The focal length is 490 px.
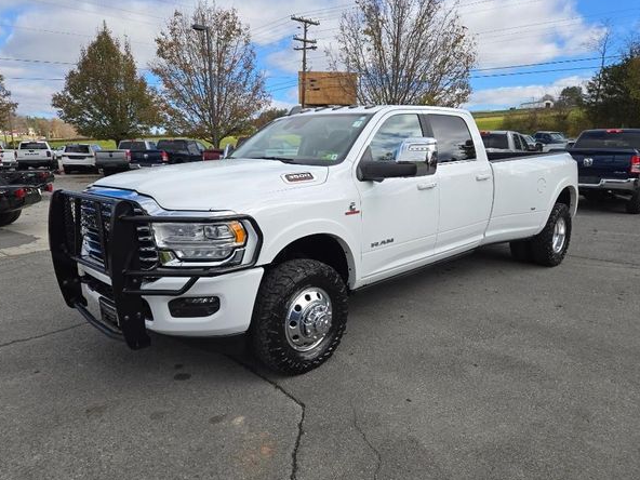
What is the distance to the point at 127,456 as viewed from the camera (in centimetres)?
255

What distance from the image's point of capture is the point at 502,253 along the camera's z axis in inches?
280

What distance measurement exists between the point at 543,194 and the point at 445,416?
153 inches

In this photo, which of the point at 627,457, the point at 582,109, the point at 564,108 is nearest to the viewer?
the point at 627,457

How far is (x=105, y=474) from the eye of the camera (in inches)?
95.0

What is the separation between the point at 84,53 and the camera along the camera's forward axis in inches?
1313

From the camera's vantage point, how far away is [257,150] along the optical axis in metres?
4.44

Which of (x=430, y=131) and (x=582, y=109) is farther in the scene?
(x=582, y=109)

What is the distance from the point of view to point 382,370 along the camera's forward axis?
3.51 m

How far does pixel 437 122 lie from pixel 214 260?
2.84m

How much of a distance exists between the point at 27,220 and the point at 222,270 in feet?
31.3

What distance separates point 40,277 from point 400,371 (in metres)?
4.65

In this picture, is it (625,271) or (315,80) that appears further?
(315,80)

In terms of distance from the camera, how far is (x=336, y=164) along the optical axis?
11.8 feet

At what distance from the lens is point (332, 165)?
11.8 feet

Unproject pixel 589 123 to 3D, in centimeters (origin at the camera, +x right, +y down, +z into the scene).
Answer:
(1949, -840, 3591)

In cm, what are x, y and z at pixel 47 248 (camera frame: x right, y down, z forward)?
(-426, 13, 761)

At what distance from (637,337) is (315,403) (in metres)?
2.84

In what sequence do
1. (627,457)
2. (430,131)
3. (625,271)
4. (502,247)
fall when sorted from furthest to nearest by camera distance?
(502,247), (625,271), (430,131), (627,457)

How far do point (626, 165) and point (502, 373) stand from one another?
9.31m

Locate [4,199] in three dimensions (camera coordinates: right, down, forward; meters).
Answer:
(-5.40, -0.70, 8.35)

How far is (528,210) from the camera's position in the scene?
574 cm

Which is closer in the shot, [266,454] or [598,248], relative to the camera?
[266,454]
